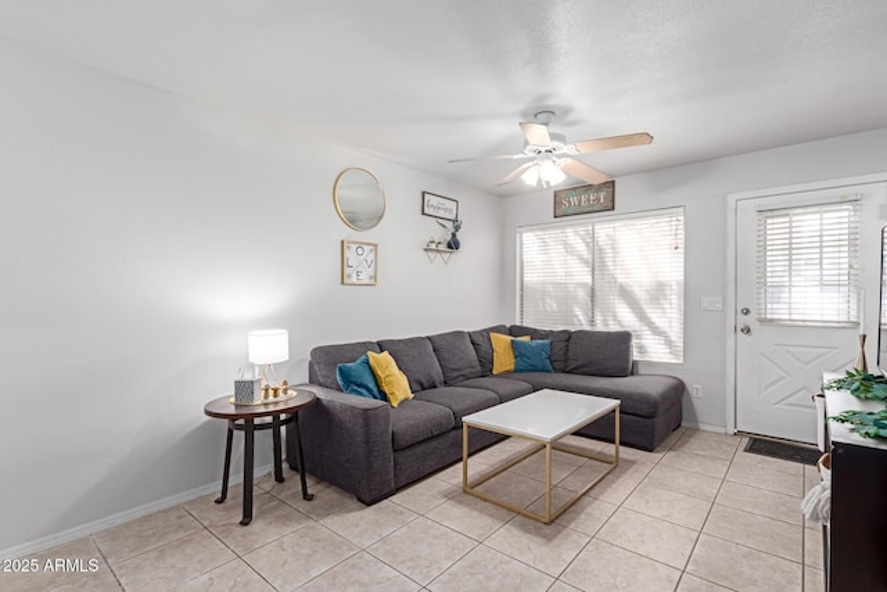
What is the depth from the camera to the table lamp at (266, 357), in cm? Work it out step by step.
Edges: (269, 328), (270, 385)
True span across the line of sight ≈ 34.7 cm
Span in the image = √((270 − 269)² + (385 − 328)²) = 57 px
Focal length ≈ 430 px
Distance from the camera = focal length × true span / span in the image = 430 × 34.7 / 57 = 261.8 cm
